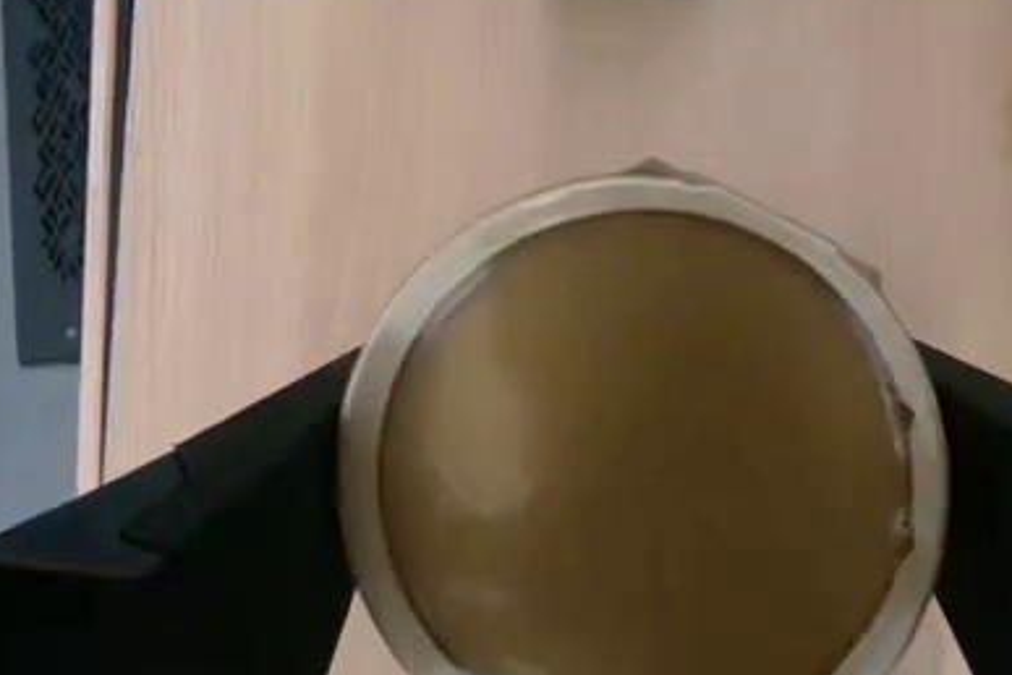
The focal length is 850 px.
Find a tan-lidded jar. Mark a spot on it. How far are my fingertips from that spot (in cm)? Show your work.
Where the fingertips would meet: at (644, 381), depth ≈ 11.0 cm
Tan-lidded jar: at (644, 482), depth ≈ 8.5 cm
Ahead = object depth - fingertip depth = 8.5 - 11.0 = -2.5 cm
Right of the fingertips ≈ -0.2 cm
Down from the fingertips ≈ 0.6 cm
Distance = sqrt(ahead^2 + right^2 + down^2) = sqrt((-2.5)^2 + (-0.2)^2 + 0.6^2) = 2.6 cm
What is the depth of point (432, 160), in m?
0.20
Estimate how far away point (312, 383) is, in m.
0.09
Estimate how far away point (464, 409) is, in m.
0.09
